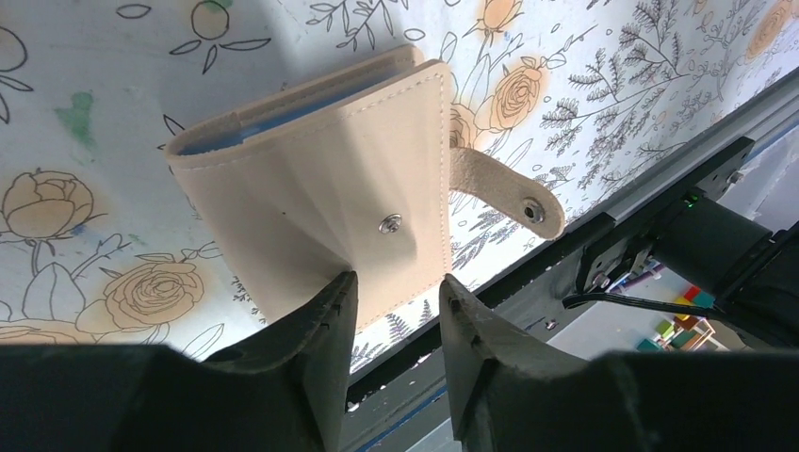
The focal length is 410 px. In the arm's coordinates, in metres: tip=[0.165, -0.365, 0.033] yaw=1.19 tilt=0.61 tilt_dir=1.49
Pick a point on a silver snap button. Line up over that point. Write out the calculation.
Silver snap button: at (389, 225)
Spot straight below the gripper: (383, 267)
Gap right in the image ≈ 0.002 m
Gap up in the image ≈ 0.021 m
Image right, in the arm's axes = (cos(yaw), sin(yaw)) = (cos(1.19), sin(1.19)) = (0.372, 0.928)
Image up, in the arm's axes = (-sin(yaw), cos(yaw)) = (-0.928, 0.372)
Move = gap right * image right + gap up * image up = 0.002 * (0.372, 0.928) + 0.021 * (-0.928, 0.372) = (-0.019, 0.010) m
Goal = tip + move = (0.165, -0.365) + (-0.019, 0.010) = (0.146, -0.355) m
Distance to move = sqrt((-0.019)^2 + 0.010^2) = 0.021 m
Lined up to begin with (within 0.02 m)? 0.021 >= 0.02, so no
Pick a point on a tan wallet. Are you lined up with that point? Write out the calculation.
Tan wallet: at (317, 174)
Spot straight below the gripper: (383, 267)
Gap right in the image ≈ -0.021 m
Gap up in the image ≈ 0.050 m
Image right, in the arm's axes = (cos(yaw), sin(yaw)) = (cos(1.19), sin(1.19)) = (0.372, 0.928)
Image up, in the arm's axes = (-sin(yaw), cos(yaw)) = (-0.928, 0.372)
Move = gap right * image right + gap up * image up = -0.021 * (0.372, 0.928) + 0.050 * (-0.928, 0.372) = (-0.054, -0.001) m
Goal = tip + move = (0.165, -0.365) + (-0.054, -0.001) = (0.111, -0.366) m
Distance to move = sqrt((-0.054)^2 + (-0.001)^2) = 0.054 m
Lined up (within 0.02 m)? 0.054 >= 0.02, so no
